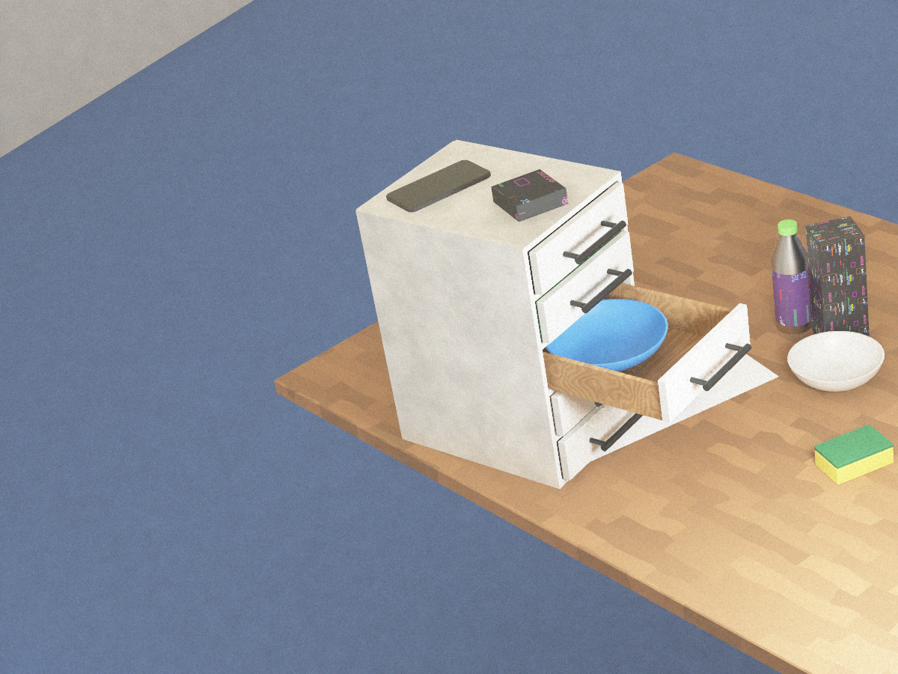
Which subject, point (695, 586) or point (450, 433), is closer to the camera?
point (695, 586)

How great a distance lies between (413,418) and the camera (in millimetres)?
2948

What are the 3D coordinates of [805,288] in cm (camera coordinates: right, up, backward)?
(57.6, 7.8, -303.9)

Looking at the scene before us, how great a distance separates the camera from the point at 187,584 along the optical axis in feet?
13.688

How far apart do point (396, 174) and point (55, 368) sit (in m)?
1.277

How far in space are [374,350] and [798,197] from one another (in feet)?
2.806

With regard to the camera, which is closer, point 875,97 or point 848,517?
point 848,517

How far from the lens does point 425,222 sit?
271.6cm

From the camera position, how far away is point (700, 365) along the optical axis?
8.688 ft

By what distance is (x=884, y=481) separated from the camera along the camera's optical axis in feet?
8.877

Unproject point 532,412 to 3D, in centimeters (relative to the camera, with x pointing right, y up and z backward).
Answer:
(12.3, -11.0, -276.3)

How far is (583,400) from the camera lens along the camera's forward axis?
9.153ft

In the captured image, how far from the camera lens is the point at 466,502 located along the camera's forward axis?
427.0cm

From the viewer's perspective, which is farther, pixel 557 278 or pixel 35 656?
pixel 35 656

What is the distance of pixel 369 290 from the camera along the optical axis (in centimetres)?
518.4

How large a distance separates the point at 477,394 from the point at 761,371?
0.489 m

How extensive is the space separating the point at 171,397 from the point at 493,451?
7.043 ft
